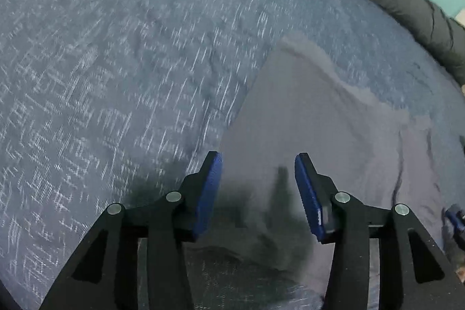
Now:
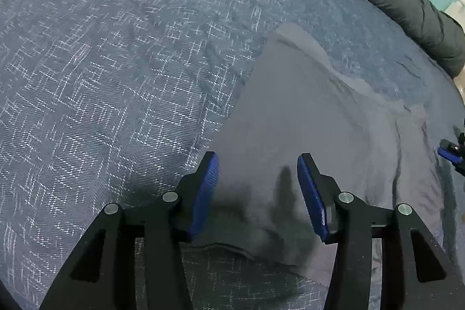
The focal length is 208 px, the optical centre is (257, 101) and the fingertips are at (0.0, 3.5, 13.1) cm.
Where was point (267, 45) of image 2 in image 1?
[272, 53]
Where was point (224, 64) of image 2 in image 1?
[227, 72]
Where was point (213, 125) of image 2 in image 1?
[215, 133]
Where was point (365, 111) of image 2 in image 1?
[369, 120]
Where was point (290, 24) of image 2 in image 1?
[296, 31]
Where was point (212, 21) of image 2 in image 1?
[217, 28]
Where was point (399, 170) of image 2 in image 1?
[400, 182]
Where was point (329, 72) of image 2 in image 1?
[333, 81]
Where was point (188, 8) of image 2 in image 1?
[195, 15]
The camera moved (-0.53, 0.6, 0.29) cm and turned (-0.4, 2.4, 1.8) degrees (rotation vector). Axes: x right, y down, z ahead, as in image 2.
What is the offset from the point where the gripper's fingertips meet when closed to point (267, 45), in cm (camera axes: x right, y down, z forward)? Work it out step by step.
Same point in image 1: (272, 53)
Lens distortion: small
Without the rotation = (272, 53) rotated by (0.4, -2.4, -1.8) degrees = (262, 51)
Shift in y = 51 - 45 = 6 px, too small to triangulate
Estimated depth: about 20.8 cm
Right of the camera = (x - centre x) * depth / focal length = (267 - 257) * 20.8 / 208 = 1.0 cm
Down from the camera = (y - centre y) * depth / focal length = (45 - 101) * 20.8 / 208 = -5.6 cm
From the fingertips = (right, down, depth) - fingertips = (1.0, -5.6, 20.8) - (0.0, 3.5, 13.1) = (1.0, -9.1, 7.7) cm
If I closed now, would that point be between the fingertips? no
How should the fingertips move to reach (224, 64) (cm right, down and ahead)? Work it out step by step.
Same point in image 1: (227, 72)
Lens distortion: small
Without the rotation = (227, 72) rotated by (0.4, -2.4, -1.8) degrees = (217, 71)
Shift in x = 217 - 224 = -7 px, too small to triangulate
Estimated depth: about 17.0 cm
Right of the camera = (x - centre x) * depth / focal length = (224 - 257) * 17.0 / 208 = -2.7 cm
Down from the camera = (y - centre y) * depth / focal length = (64 - 101) * 17.0 / 208 = -3.0 cm
From the fingertips = (right, down, depth) - fingertips = (-2.7, -3.0, 17.0) - (0.0, 3.5, 13.1) = (-2.7, -6.5, 3.9) cm
If I closed now, would that point be between the fingertips? no
